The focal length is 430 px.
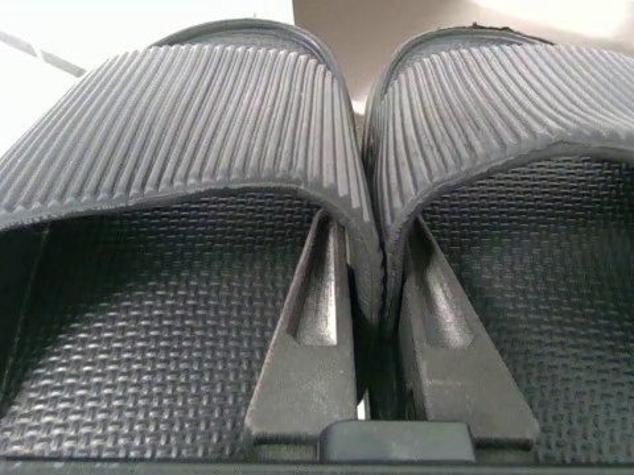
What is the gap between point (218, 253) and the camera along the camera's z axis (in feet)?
0.474

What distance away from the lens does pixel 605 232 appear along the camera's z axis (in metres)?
0.148

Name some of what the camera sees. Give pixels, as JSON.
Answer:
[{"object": "black slippers", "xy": [208, 145]}]

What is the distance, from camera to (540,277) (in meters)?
0.143

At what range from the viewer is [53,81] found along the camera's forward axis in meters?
1.002

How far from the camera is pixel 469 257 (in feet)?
0.464

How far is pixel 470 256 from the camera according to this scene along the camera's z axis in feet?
0.465

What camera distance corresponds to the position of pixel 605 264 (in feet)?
0.473

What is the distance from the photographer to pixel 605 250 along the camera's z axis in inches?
5.77
